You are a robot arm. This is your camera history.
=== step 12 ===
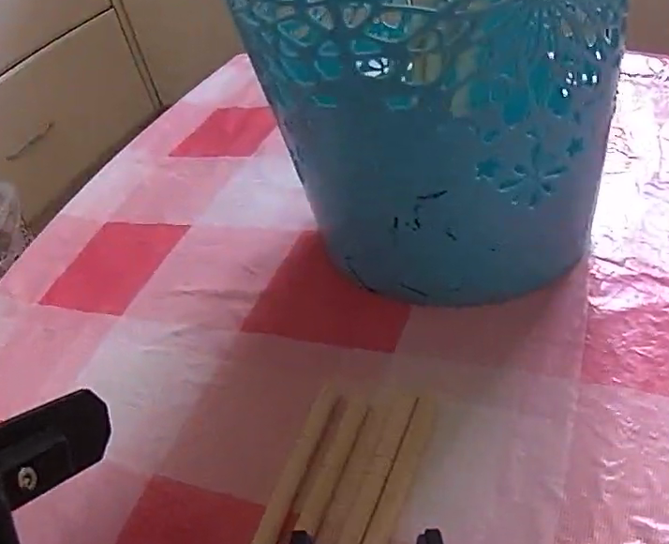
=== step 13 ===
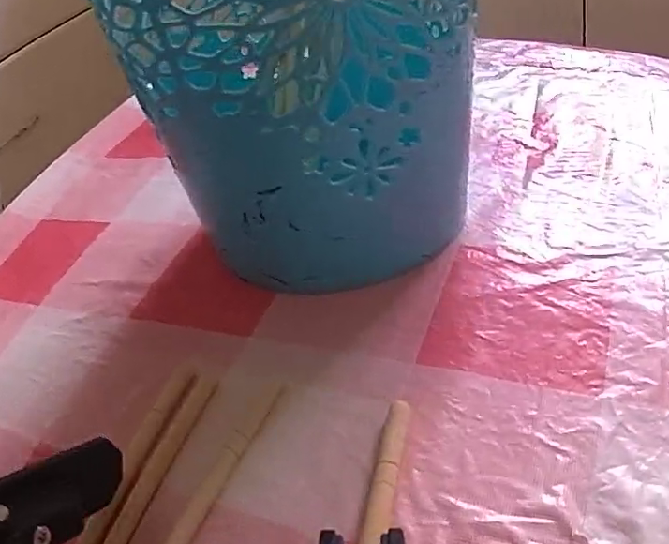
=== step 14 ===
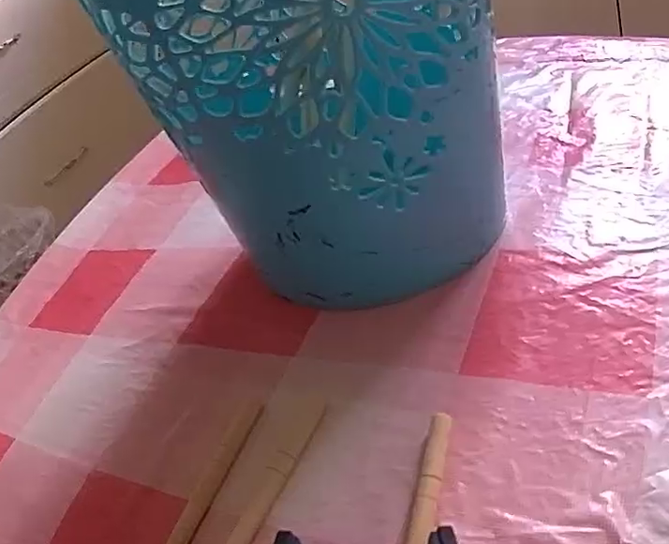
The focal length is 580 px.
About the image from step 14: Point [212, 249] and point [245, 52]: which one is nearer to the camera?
point [245, 52]

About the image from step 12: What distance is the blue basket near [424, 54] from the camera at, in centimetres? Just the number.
12.2

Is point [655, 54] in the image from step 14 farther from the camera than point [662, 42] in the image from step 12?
No.

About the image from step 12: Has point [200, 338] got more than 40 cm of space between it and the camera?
No.

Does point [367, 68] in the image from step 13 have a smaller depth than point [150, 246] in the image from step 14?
Yes.

